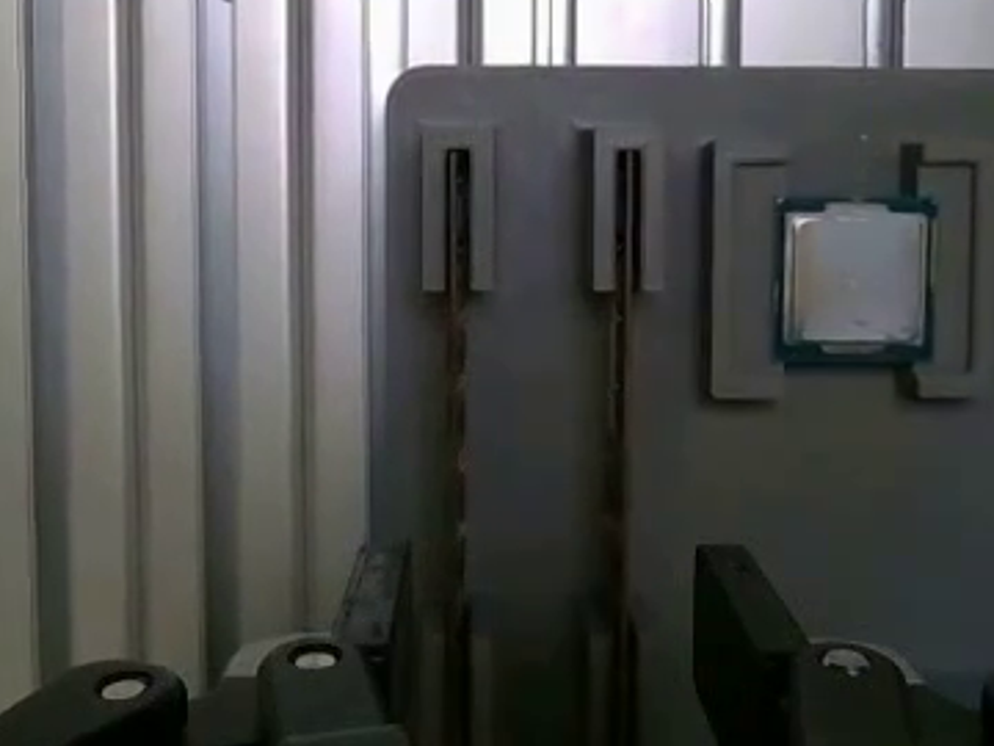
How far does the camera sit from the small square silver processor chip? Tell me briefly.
241mm, roughly.
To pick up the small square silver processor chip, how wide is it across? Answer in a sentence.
It's about 33mm across.
